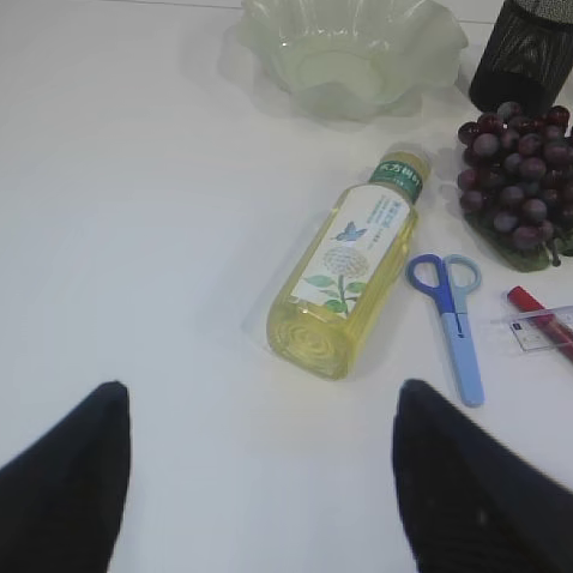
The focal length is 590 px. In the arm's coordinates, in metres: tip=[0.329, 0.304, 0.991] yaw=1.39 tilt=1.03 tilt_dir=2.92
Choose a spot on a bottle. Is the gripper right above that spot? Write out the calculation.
Bottle: pixel (349, 272)
Spot straight below the gripper: below the picture
Gap right in the picture ≈ 0.072 m
Gap up in the picture ≈ 0.175 m
Picture right, in the arm's axes = (cos(yaw), sin(yaw)) = (cos(1.39), sin(1.39)) = (0.180, 0.984)
Picture up, in the arm's axes = (-sin(yaw), cos(yaw)) = (-0.984, 0.180)
Move = gap right × picture right + gap up × picture up = 0.072 × (0.180, 0.984) + 0.175 × (-0.984, 0.180) = (-0.159, 0.102) m
New position = tip + move = (0.329, 0.304) + (-0.159, 0.102) = (0.170, 0.406) m
Length of the move = √((-0.159)² + 0.102²) = 0.189 m
Lined up (within 0.02 m)? 0.189 ≥ 0.02, so no
